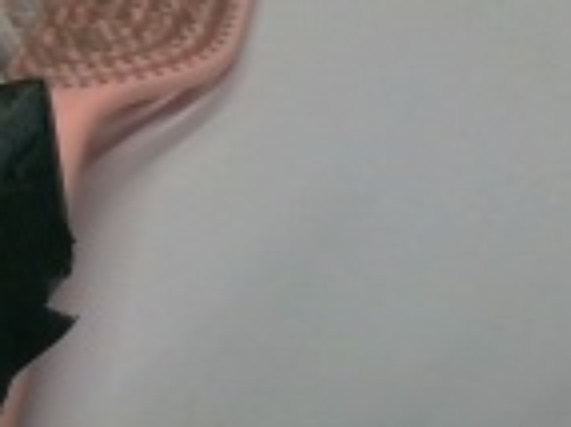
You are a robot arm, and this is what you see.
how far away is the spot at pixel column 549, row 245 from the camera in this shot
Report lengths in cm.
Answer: 19.3 centimetres.
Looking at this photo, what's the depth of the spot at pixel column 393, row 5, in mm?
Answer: 263 millimetres.
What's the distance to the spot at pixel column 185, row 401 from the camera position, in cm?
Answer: 18.8 centimetres.
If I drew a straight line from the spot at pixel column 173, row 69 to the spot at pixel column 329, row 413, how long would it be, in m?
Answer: 0.112 metres.
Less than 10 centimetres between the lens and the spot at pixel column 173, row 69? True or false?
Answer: False.
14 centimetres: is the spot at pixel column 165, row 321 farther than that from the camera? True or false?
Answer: True.
